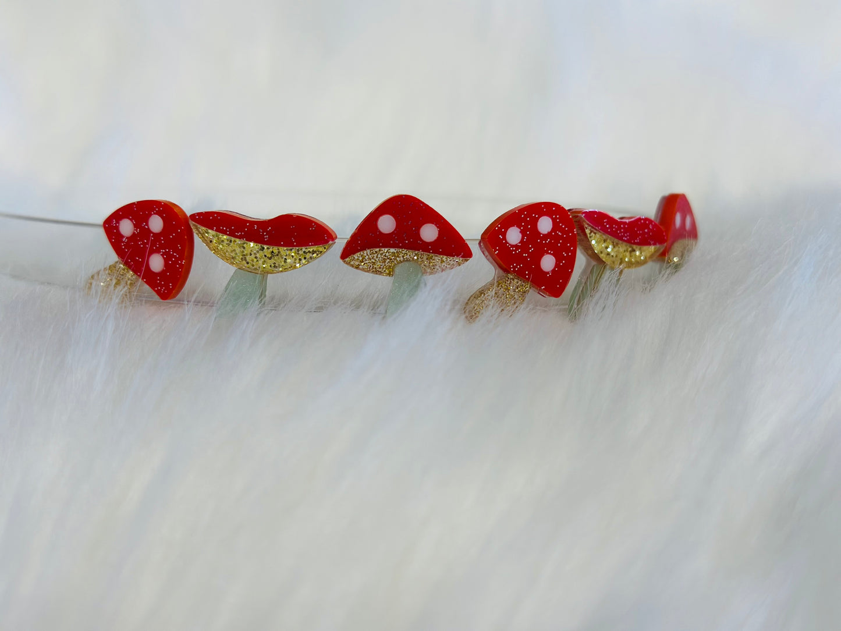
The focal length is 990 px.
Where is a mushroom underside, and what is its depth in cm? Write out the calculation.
Position in the image: (258, 252)
Edge pixels: (196, 234), (317, 257)
Size in the image = √((317 − 196)² + (257 − 234)²) = 123 px
Physical size ≈ 1.7 cm
Depth = focal length × physical size / size in the image = 990 × 1.7 / 123 = 13.7 cm
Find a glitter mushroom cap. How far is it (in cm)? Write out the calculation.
Position in the image: (262, 239)
Edge pixels: (195, 232), (332, 245)
Size in the image = √((332 − 195)² + (245 − 232)²) = 138 px
Physical size ≈ 1.9 cm
Depth = focal length × physical size / size in the image = 990 × 1.9 / 138 = 13.6 cm
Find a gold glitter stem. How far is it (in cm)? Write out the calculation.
Position in the image: (498, 296)
Edge pixels: (464, 309), (530, 283)
Size in the image = √((530 − 464)² + (309 − 283)²) = 71 px
Physical size ≈ 1.0 cm
Depth = focal length × physical size / size in the image = 990 × 1.0 / 71 = 13.9 cm
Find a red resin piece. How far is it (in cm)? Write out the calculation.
Position in the image: (268, 229)
Edge pixels: (190, 219), (334, 236)
Size in the image = √((334 − 190)² + (236 − 219)²) = 145 px
Physical size ≈ 2.0 cm
Depth = focal length × physical size / size in the image = 990 × 2.0 / 145 = 13.7 cm
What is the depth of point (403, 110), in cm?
17.8
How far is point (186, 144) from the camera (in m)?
0.17
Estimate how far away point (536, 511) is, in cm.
12.6
